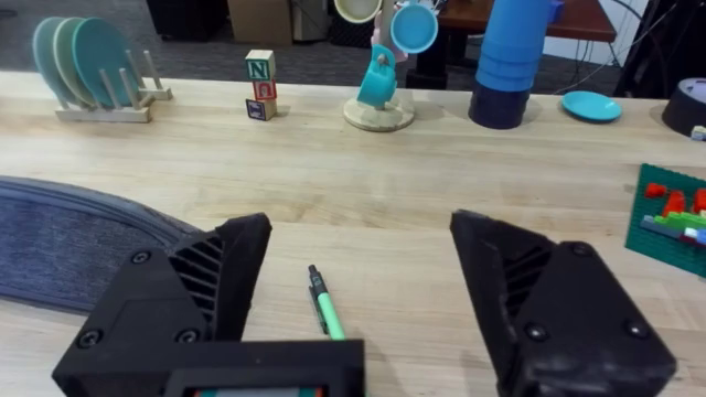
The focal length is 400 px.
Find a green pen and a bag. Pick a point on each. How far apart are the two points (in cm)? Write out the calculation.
Green pen: pixel (323, 306), depth ~ 32.2 cm
Bag: pixel (76, 245), depth ~ 29.9 cm
Gap across the image ~ 18.9 cm
Depth gap = 32.2 - 29.9 = 2.3 cm
Distance = sqrt(gap across the image**2 + depth gap**2) = sqrt(18.9**2 + 2.3**2) = 19.0 cm
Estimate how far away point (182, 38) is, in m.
3.252
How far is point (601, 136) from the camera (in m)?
0.536
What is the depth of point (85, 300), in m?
0.305
